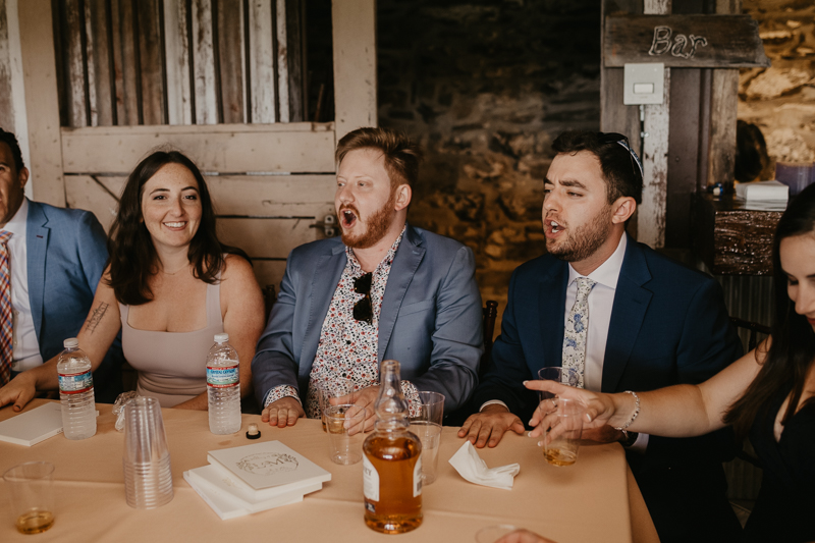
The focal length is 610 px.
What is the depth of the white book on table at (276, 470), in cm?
129.0
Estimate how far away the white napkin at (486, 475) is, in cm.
128.4
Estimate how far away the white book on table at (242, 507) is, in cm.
119.3
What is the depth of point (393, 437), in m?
1.103
